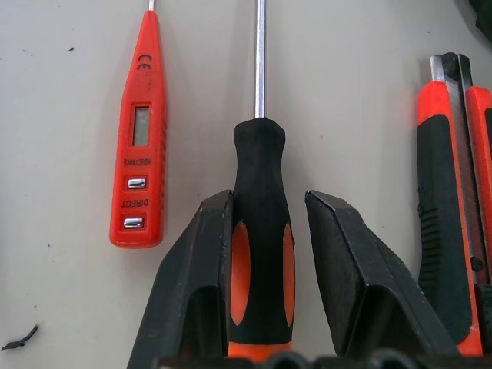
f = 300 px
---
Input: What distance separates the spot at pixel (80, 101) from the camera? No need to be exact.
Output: about 5 inches
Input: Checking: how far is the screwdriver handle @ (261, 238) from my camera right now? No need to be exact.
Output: about 3 inches
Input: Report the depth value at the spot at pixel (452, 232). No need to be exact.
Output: about 4 inches
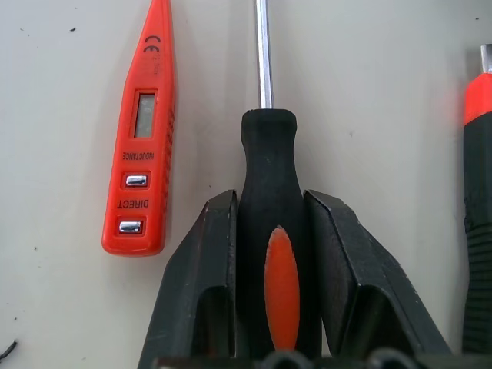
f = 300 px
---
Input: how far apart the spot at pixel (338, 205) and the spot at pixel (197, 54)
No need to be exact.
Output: about 3 inches
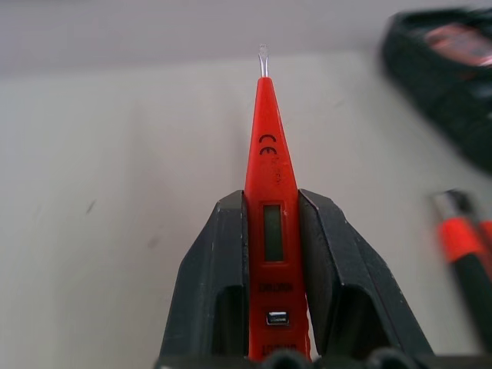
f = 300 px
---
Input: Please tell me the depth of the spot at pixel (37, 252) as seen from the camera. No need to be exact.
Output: about 5 inches
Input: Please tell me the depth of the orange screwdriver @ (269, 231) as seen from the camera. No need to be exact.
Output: about 3 inches
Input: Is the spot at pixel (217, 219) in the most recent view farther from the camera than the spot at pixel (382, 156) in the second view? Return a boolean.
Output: false
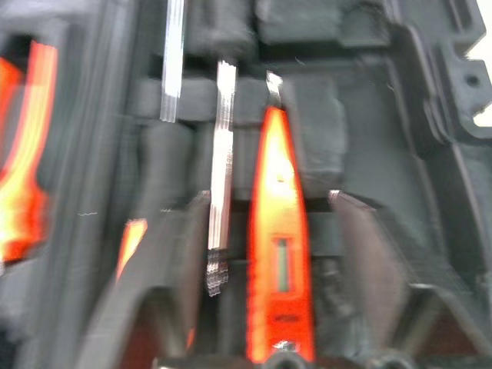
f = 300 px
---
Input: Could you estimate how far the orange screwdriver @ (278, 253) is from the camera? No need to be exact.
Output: about 4 inches
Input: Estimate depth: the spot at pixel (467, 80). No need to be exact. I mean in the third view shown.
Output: about 7 inches
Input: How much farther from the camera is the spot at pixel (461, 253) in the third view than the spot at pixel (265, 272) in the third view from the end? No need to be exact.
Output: 2 inches
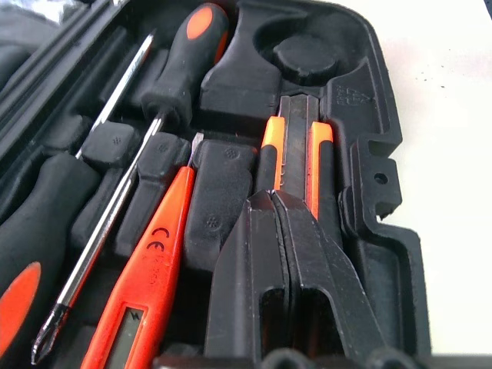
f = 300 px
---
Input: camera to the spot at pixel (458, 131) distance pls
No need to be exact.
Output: about 6 inches
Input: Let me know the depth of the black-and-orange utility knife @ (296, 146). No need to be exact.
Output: about 5 inches
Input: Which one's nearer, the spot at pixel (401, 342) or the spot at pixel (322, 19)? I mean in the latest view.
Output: the spot at pixel (401, 342)
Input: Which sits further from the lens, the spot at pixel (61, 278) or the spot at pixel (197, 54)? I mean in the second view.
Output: the spot at pixel (197, 54)
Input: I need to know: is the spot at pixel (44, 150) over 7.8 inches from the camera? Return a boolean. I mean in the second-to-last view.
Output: false
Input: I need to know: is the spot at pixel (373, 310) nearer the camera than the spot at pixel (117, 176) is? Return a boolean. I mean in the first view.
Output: true
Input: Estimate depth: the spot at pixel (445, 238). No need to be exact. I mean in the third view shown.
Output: about 5 inches
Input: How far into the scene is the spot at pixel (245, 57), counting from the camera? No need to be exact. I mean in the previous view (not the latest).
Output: about 5 inches
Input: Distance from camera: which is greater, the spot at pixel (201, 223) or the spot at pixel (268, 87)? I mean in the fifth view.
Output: the spot at pixel (268, 87)
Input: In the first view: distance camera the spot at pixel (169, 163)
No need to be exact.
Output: about 4 inches
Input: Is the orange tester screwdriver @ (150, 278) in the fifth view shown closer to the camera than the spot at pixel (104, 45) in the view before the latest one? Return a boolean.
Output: true
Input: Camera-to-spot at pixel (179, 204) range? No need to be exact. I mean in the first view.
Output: about 4 inches
